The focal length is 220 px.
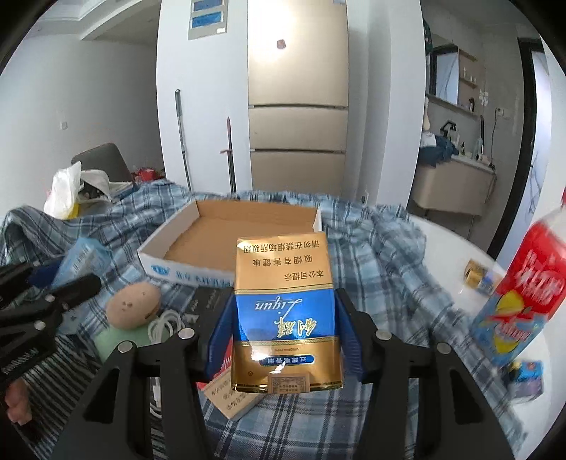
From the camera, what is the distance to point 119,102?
187.4 cm

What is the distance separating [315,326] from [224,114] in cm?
172.3

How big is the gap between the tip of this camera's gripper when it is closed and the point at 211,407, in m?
0.129

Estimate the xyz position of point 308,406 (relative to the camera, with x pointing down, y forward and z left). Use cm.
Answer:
(14.5, 14.3, -2.2)

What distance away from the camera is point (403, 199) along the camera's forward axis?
125.9 centimetres

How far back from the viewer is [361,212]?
1.252ft

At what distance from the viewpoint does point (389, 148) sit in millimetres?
1098

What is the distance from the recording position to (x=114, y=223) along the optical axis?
348mm

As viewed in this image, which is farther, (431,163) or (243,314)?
(431,163)

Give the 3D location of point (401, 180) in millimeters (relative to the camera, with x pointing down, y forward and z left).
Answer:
(-353, 1191, -751)

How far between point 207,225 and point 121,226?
7.44 inches

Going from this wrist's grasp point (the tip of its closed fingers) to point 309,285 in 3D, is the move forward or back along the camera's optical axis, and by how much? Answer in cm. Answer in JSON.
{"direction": "back", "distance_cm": 2.7}

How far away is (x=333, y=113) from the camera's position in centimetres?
96.5

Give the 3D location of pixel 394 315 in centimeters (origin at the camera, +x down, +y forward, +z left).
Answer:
(9.2, 21.8, -13.1)

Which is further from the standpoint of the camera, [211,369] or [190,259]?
[190,259]

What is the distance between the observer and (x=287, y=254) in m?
0.111

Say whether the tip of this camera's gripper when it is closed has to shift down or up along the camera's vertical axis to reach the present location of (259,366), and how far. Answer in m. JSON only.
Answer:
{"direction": "down", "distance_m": 0.024}

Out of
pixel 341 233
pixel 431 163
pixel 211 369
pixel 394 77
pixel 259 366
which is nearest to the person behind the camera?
pixel 211 369

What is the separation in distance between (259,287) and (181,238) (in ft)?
0.976

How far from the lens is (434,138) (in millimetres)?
1010

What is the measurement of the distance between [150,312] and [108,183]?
468mm

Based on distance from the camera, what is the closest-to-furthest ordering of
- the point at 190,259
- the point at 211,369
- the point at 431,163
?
the point at 211,369 → the point at 190,259 → the point at 431,163

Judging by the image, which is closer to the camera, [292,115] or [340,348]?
[340,348]

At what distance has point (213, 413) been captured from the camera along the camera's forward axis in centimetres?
13.3

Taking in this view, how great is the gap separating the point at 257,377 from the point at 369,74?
68.86 inches

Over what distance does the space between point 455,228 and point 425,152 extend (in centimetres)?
123.4

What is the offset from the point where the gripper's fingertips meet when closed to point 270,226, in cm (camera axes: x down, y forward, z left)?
(-5.3, 25.9, 2.2)
